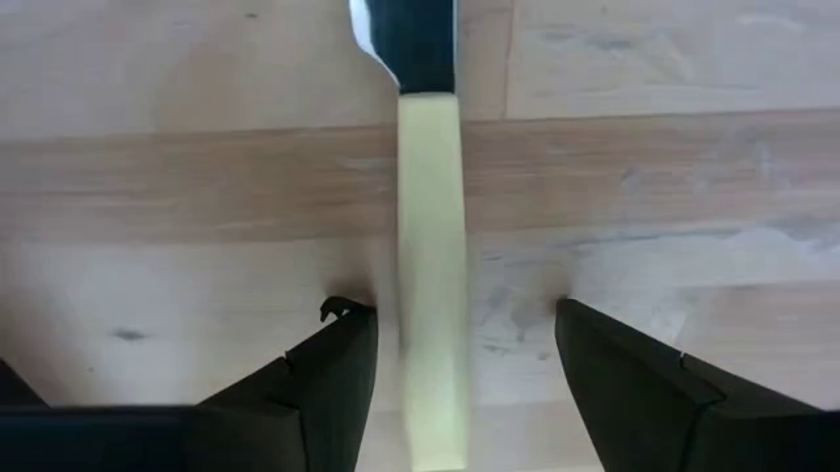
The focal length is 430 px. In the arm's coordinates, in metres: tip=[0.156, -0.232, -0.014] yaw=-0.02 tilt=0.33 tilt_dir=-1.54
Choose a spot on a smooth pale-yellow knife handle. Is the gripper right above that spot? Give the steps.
Smooth pale-yellow knife handle: at (433, 262)
Where the gripper would land: (462, 314)
Offset right in the picture ≈ -0.007 m
Offset up in the picture ≈ 0.025 m
Picture right, in the arm's axes = (cos(yaw), sin(yaw)) = (cos(-0.02), sin(-0.02)) = (1.000, -0.020)
Picture up, in the arm's axes = (-sin(yaw), cos(yaw)) = (0.020, 1.000)
Move = offset right × picture right + offset up × picture up = -0.007 × (1.000, -0.020) + 0.025 × (0.020, 1.000) = (-0.007, 0.025) m
New position = tip + move = (0.156, -0.232) + (-0.007, 0.025) = (0.149, -0.207) m
Length of the move = √((-0.007)² + 0.025²) = 0.026 m
Lined up (within 0.02 m)? 0.026 ≥ 0.02, so no
